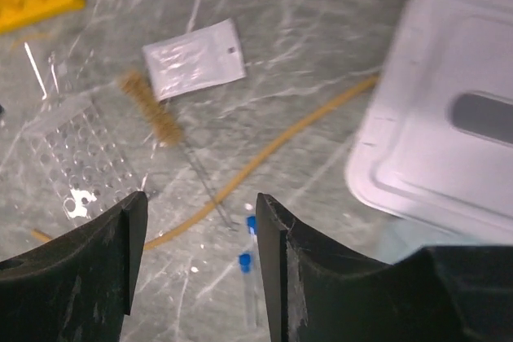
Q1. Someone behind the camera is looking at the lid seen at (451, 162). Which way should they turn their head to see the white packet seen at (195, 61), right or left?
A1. Left

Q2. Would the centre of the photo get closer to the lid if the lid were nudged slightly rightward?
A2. No

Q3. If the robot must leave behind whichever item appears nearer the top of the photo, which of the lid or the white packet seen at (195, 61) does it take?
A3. The lid

